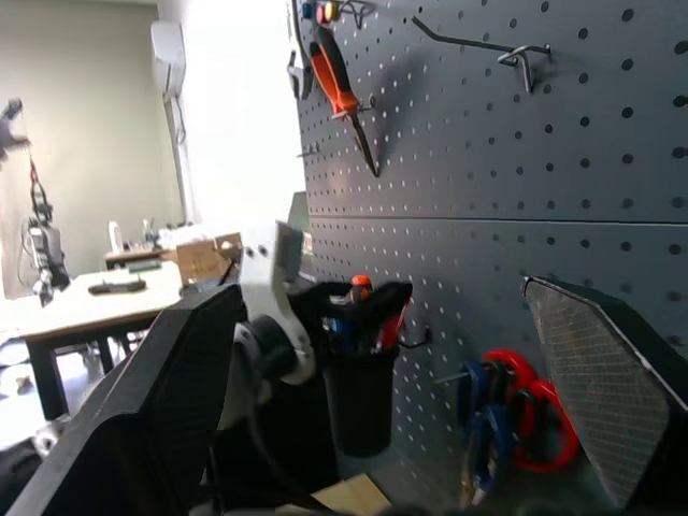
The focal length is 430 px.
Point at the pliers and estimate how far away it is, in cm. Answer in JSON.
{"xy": [328, 65], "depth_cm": 43.2}
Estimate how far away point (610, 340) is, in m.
0.074
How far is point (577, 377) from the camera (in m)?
0.084
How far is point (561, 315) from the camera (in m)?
0.090
